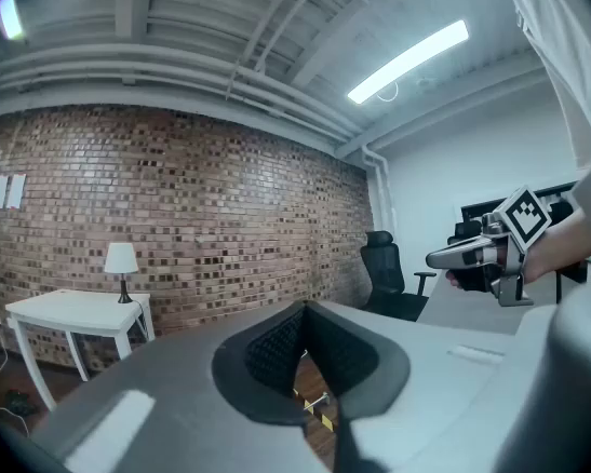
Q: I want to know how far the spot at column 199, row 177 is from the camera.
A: Relative to the camera, the spot at column 199, row 177 sits at a depth of 1.24m.
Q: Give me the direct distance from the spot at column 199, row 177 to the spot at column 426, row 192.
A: The real-world distance between the spot at column 199, row 177 and the spot at column 426, row 192 is approximately 2.78m.
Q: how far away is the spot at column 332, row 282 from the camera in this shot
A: The estimated depth of the spot at column 332, row 282 from the camera is 1.99m.
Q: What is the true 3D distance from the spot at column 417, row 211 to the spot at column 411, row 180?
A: The segment joining the spot at column 417, row 211 and the spot at column 411, row 180 has a length of 0.48m.
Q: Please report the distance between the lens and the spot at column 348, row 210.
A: The z-distance from the camera to the spot at column 348, row 210 is 2.31m.
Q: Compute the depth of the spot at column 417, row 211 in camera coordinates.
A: The spot at column 417, row 211 lies at roughly 2.00m from the camera.
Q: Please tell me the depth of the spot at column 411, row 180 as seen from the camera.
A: The spot at column 411, row 180 has a depth from the camera of 2.04m.
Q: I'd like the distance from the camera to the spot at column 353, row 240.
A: The z-distance from the camera to the spot at column 353, row 240 is 2.31m.
